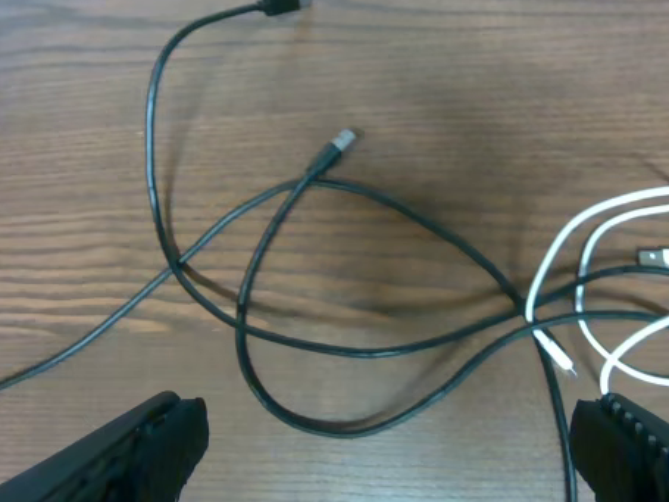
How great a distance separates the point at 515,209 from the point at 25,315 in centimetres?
30.9

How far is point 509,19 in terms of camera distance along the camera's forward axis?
0.308 metres

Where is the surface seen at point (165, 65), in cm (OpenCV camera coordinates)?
(-11.9, -13.3, 35.7)

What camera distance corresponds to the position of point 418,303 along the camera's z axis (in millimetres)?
269

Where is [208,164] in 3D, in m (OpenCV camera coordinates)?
(-0.082, -0.057, 0.326)

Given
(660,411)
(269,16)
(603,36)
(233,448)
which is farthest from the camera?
(269,16)

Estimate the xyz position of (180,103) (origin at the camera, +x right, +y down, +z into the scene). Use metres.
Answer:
(-0.105, -0.102, 0.345)

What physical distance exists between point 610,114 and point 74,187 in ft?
1.156

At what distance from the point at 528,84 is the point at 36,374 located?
0.352 meters

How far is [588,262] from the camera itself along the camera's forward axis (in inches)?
9.98

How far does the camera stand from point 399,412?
10.04 inches

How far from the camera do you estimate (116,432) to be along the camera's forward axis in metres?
0.080

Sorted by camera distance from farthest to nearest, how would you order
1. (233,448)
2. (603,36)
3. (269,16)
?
1. (269,16)
2. (603,36)
3. (233,448)

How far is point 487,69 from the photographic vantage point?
11.86 inches

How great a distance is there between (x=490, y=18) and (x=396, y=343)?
22.5 centimetres

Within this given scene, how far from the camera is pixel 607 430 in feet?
0.272

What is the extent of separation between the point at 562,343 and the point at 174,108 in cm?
29.3

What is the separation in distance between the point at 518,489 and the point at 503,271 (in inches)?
4.48

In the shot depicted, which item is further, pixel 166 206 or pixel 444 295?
pixel 166 206

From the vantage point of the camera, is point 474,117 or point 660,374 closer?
point 660,374

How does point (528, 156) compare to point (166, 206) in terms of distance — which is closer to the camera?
point (528, 156)

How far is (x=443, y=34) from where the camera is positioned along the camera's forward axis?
31.6 cm

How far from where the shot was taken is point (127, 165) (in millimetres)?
339
